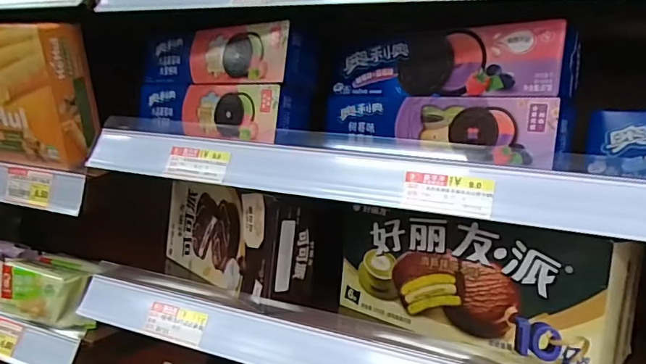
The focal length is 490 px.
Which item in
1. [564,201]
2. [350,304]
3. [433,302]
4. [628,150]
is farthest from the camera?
[350,304]

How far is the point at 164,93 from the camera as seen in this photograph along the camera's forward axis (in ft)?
1.680

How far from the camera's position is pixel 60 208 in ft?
1.619

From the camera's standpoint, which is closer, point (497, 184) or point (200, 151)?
point (497, 184)

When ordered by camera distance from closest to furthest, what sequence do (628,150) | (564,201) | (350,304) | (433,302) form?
(564,201) → (628,150) → (433,302) → (350,304)

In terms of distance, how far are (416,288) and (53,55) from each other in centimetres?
40.6

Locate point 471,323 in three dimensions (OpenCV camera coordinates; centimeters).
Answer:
(12.0, 11.5, 39.6)

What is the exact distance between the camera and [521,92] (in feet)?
1.172

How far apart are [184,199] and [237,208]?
4.91 inches

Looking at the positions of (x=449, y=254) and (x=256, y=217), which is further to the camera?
(x=256, y=217)

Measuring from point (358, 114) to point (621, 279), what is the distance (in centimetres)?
24.2

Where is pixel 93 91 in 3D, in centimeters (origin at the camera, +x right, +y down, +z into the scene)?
(-24.4, -9.6, 51.8)

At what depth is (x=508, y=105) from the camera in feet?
1.192

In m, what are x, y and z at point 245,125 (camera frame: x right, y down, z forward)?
(-0.070, -0.051, 0.441)

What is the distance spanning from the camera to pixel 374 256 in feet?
1.504

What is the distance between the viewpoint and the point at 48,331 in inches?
21.36

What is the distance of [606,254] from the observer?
13.15 inches

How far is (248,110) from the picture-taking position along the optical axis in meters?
0.440

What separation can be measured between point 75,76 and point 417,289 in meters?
0.395

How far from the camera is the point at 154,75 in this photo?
1.710 feet

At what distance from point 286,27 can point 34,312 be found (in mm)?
412

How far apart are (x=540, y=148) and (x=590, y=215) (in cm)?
5.6

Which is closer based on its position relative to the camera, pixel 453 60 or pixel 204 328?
pixel 453 60
